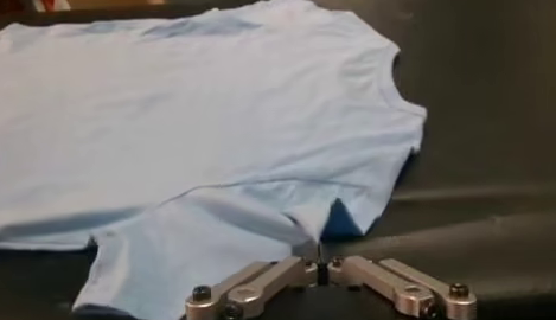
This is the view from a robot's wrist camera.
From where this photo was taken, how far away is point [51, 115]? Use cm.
41.6
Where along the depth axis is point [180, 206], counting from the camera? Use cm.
28.0
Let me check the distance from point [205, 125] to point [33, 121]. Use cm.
18.2
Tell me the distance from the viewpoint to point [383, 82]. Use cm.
40.7
